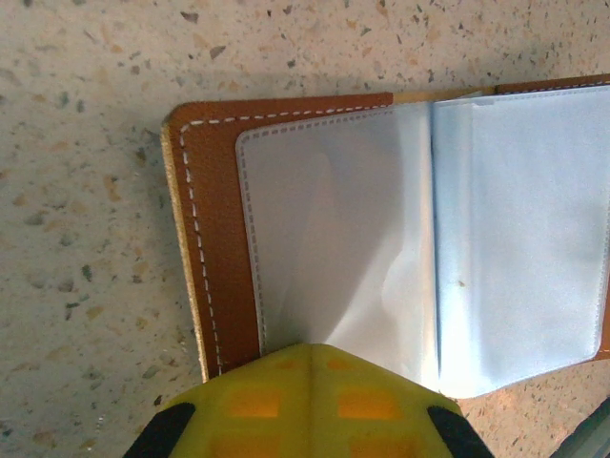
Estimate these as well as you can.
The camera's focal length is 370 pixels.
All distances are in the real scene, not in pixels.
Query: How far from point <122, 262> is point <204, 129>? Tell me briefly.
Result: Somewhere around 3 cm.
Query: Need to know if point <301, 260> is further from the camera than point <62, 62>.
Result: Yep.
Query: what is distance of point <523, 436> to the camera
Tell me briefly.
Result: Depth: 18 cm.
